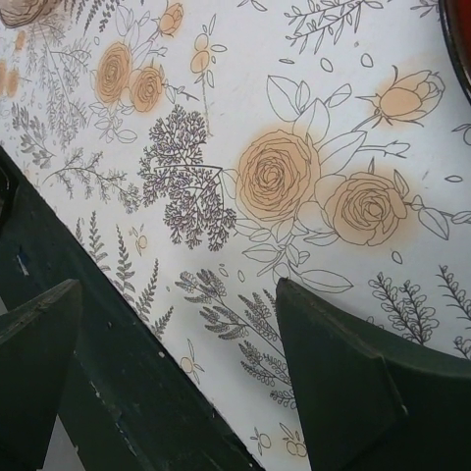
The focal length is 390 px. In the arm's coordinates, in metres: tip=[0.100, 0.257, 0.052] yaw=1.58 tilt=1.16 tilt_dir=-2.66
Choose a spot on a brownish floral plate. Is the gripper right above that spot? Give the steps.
Brownish floral plate: pixel (468, 20)
Going straight down, the gripper lands at: (239, 287)
Gap right in the image ~ 0.093 m
Gap up in the image ~ 0.073 m
Image right, in the arm's axes = (cos(yaw), sin(yaw)) = (cos(1.58), sin(1.58)) = (-0.009, 1.000)
Image up, in the arm's axes = (-sin(yaw), cos(yaw)) = (-1.000, -0.009)
Move = gap right * image right + gap up * image up = 0.093 * (-0.009, 1.000) + 0.073 * (-1.000, -0.009) = (-0.074, 0.092) m
New position = tip + move = (0.100, 0.257) + (-0.074, 0.092) = (0.026, 0.349) m
Distance to move = sqrt((-0.074)**2 + 0.092**2) = 0.118 m
Lined up (within 0.02 m)? 0.118 >= 0.02, so no
